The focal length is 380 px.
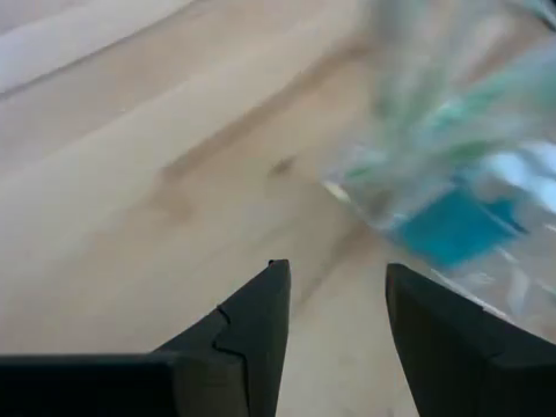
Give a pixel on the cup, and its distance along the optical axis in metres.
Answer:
(475,209), 0.211 metres

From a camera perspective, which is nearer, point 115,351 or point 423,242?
point 115,351

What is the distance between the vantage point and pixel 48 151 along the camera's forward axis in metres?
0.227

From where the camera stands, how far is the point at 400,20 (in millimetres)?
370

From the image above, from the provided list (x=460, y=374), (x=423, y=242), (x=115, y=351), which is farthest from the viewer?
(x=423, y=242)

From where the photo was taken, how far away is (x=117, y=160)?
23.5 cm

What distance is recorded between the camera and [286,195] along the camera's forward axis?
0.256 metres

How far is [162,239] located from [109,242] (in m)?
0.028

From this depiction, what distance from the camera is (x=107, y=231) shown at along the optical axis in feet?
0.712

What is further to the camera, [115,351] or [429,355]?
[115,351]

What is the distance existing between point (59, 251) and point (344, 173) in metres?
0.186

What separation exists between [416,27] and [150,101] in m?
0.278

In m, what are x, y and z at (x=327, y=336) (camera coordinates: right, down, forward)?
(0.030, 0.077, 0.224)

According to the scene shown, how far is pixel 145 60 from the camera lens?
270 mm

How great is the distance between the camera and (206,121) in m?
0.263

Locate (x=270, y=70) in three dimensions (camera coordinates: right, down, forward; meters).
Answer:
(-0.005, -0.109, 0.297)

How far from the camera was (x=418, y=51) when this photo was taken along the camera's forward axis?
1.174 feet
